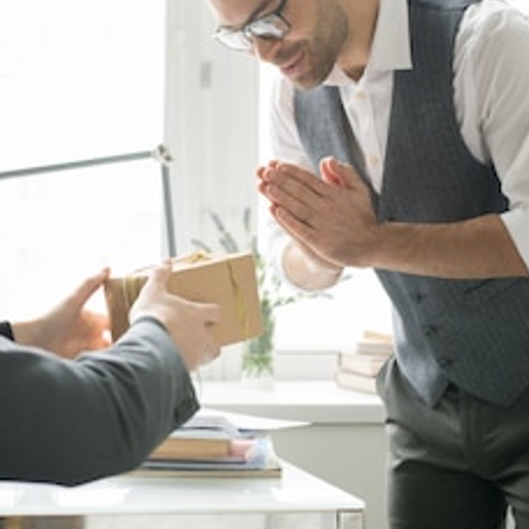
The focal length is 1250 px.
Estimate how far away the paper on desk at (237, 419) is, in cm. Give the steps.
Opposite edges: (186, 422), (309, 424)
Real size ≈ 19.0 cm
Apparent size = √((309 − 186)² + (424 − 422)²) = 123 px
Depth = focal length × real size / apparent size = 1250 × 19.0 / 123 = 193.1 cm
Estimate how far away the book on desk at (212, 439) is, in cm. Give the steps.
Opposite edges: (143, 468), (300, 424)
Real size ≈ 23.5 cm
Apparent size = √((300 − 143)² + (468 − 424)²) = 163 px
Depth = focal length × real size / apparent size = 1250 × 23.5 / 163 = 180.2 cm
